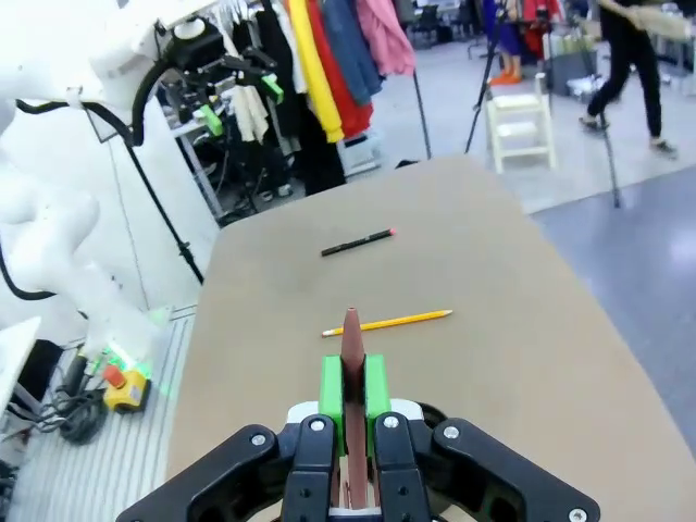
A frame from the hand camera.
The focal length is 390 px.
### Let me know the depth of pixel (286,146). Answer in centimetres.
182.0 cm

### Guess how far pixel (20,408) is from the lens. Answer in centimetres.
106.3 cm

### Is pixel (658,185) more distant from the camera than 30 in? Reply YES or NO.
YES

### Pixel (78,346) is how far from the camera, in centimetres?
88.5 cm

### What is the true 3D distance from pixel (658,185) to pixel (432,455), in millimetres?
2776 mm

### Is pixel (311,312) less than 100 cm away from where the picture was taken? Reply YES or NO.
YES

